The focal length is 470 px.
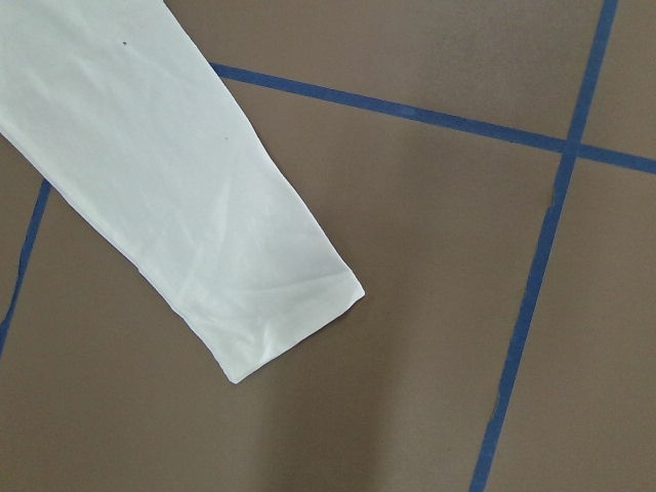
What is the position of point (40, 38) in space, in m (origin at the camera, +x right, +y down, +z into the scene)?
(-0.256, -0.183, 0.417)

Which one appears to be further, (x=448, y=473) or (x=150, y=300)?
(x=150, y=300)

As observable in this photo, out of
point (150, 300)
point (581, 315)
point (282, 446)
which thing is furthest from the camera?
point (150, 300)

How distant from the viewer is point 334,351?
1.185ft

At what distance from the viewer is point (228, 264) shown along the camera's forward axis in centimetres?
37.6

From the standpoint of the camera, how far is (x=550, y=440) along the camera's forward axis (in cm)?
33.4

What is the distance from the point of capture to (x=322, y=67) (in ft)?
1.232

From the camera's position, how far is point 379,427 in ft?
1.157

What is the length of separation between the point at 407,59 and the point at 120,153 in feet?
0.809

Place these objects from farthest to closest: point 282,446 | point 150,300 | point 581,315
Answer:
point 150,300
point 282,446
point 581,315

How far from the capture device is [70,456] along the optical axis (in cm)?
38.9

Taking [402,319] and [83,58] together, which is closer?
[402,319]

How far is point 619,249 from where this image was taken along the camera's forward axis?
13.16 inches

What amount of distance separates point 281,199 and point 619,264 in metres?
0.251

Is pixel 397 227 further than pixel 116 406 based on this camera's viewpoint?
No

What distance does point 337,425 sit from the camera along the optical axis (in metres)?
0.357

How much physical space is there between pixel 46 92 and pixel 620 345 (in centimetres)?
50.1

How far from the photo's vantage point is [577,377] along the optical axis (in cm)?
33.4

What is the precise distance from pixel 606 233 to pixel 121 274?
14.73 inches

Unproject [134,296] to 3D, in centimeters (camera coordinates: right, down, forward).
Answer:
(-16.0, 4.3, 38.9)

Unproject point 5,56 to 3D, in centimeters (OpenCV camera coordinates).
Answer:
(-29.0, -16.8, 42.2)

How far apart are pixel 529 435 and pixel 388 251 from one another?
164mm

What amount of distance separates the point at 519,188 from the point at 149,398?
0.330 metres
